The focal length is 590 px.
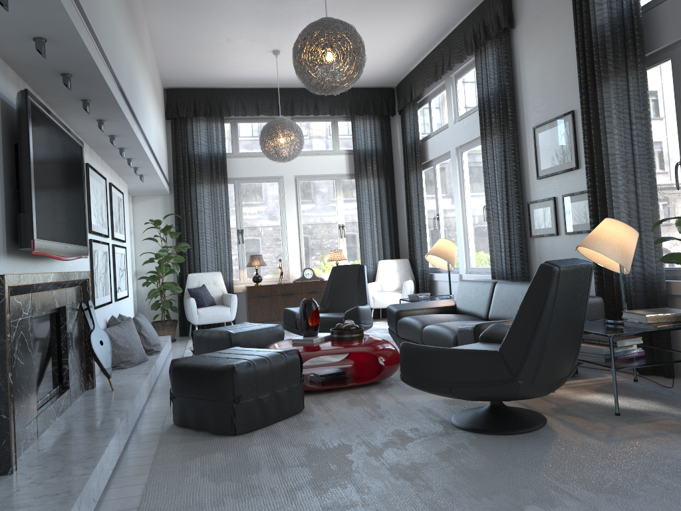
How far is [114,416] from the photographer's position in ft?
10.0

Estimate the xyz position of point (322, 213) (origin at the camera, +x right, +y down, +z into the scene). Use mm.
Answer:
(-250, -263, 8344)

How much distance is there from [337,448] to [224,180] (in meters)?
5.64

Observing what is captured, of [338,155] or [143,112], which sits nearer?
[143,112]

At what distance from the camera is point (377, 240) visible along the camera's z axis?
8374 mm

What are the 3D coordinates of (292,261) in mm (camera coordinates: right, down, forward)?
(-670, 407, 8190)

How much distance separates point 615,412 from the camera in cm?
298

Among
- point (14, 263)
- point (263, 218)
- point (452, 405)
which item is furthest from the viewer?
point (263, 218)

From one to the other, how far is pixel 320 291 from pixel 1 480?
564 centimetres

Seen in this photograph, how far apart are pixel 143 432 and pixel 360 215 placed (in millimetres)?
5362

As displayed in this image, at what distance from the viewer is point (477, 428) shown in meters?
2.85

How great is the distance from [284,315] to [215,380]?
98.5 inches

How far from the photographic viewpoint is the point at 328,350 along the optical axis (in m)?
3.94

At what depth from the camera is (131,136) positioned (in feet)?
14.2

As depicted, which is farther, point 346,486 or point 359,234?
point 359,234

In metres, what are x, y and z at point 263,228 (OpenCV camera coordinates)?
(-1.06, -0.05, 8.15)

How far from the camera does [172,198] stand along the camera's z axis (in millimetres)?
7885

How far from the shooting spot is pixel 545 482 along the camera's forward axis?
2213 mm

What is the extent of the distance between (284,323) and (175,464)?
2.94 metres

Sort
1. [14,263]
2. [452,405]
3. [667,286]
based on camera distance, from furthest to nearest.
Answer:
[667,286] → [452,405] → [14,263]

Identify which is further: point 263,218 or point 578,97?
point 263,218

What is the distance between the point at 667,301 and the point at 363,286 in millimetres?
2882

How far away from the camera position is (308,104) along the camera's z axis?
818 cm
